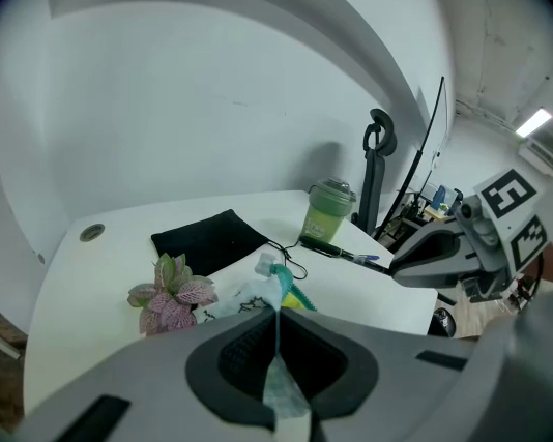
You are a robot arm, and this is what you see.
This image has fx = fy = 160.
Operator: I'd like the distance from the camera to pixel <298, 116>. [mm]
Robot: ~554 millimetres
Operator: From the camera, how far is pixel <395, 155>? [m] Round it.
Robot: ~1.28 metres
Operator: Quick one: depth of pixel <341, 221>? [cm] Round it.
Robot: ~30 centimetres
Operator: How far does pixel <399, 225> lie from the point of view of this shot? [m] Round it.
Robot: ~2.47 metres
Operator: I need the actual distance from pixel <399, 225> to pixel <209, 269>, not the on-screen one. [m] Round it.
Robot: ~3.26 metres
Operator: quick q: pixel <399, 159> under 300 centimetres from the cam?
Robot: yep
